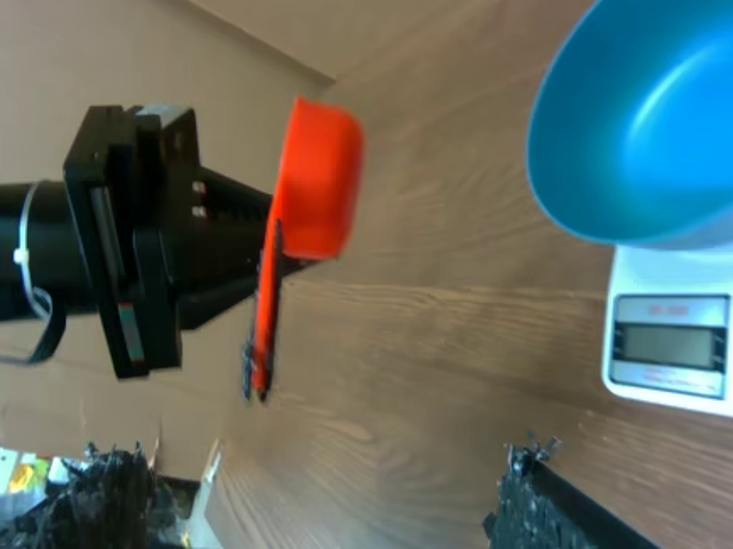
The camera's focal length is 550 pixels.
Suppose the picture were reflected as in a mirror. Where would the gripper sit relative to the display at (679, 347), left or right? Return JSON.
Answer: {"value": "right"}
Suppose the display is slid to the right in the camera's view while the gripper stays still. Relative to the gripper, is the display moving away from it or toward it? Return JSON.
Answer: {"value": "away from it"}
